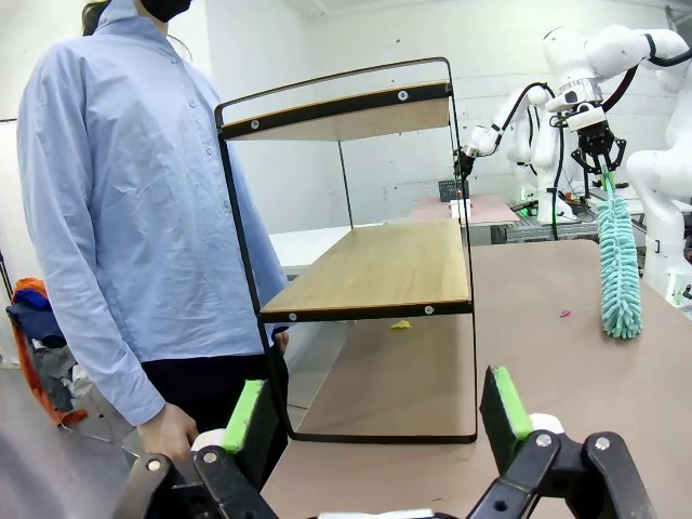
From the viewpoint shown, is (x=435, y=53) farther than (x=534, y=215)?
Yes

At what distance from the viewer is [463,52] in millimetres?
3025

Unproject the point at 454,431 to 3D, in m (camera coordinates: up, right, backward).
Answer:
(-0.179, 0.117, -0.386)

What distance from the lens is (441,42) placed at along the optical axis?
303.6cm

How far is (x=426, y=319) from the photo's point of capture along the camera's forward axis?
0.671m

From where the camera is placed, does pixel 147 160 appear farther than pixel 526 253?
No

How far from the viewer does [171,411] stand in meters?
0.477

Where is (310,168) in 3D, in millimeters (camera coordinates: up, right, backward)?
(750, -273, -2946)

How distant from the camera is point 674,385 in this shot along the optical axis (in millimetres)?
345

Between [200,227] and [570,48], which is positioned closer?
[200,227]

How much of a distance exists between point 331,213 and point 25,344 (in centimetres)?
252.0

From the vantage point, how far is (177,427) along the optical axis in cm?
47.5

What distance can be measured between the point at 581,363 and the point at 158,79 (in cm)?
73.5

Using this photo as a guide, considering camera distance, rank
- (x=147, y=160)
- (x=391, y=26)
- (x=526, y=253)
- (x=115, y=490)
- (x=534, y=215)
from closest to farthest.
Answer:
(x=147, y=160)
(x=526, y=253)
(x=115, y=490)
(x=534, y=215)
(x=391, y=26)

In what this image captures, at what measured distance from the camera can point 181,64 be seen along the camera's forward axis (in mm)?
569

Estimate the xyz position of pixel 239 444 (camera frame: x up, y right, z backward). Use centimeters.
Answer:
(-5.2, -3.1, -10.3)

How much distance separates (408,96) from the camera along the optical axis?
0.280m

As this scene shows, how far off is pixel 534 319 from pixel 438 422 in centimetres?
29.6

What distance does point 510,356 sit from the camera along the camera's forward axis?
1.675 feet

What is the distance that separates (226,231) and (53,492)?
178.8 cm

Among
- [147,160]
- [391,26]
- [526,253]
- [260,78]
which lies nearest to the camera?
[147,160]

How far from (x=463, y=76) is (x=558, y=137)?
5.656 ft

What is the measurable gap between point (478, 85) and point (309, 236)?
2.461 meters
